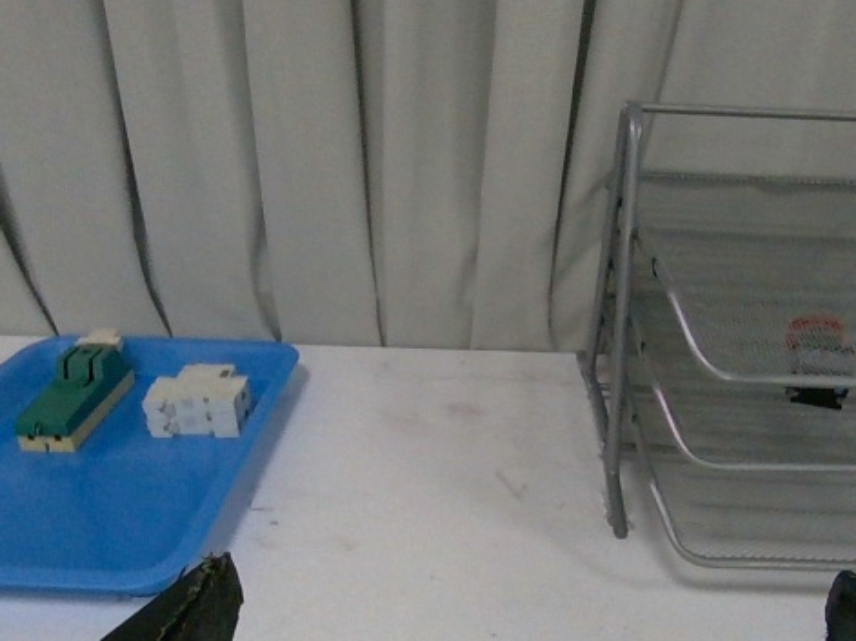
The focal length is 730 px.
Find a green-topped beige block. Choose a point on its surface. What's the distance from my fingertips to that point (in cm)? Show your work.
Where the fingertips would meet: pixel (519, 564), depth ≈ 10.2 cm
Green-topped beige block: pixel (69, 394), depth ≈ 61.3 cm
Ahead = object depth − fingertip depth = 61.3 − 10.2 = 51.1 cm
Right of the fingertips ≈ -33.7 cm
Down from the fingertips ≈ -3.6 cm
Straight-line distance = √(ahead² + right² + down²) = √(51.1² + (-33.7)² + (-3.6)²) = 61.3 cm
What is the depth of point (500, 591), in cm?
46.4
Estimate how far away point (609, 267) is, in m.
0.66
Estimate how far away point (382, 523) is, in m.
0.52
